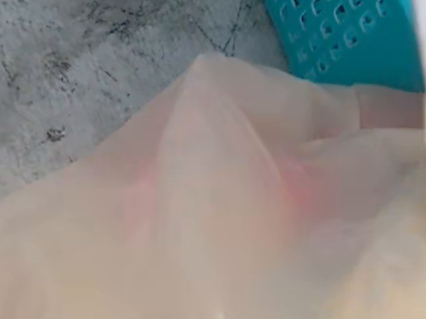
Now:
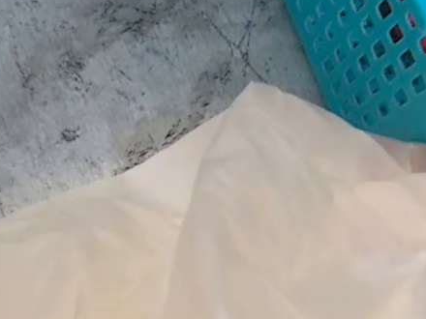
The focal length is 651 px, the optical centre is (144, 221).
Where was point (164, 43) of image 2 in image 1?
[150, 44]
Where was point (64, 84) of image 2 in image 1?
[49, 84]
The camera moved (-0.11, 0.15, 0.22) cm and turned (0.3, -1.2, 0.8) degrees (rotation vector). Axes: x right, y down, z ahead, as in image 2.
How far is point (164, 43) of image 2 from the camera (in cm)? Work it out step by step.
Match in image 1: (150, 44)
Lens distortion: small, but non-square pixels can throw off triangulation
Estimated depth ≈ 29.6 cm
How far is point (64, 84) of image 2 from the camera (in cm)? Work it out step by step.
Match in image 1: (49, 84)
Lens distortion: small, but non-square pixels can throw off triangulation
Estimated depth ≈ 27.2 cm
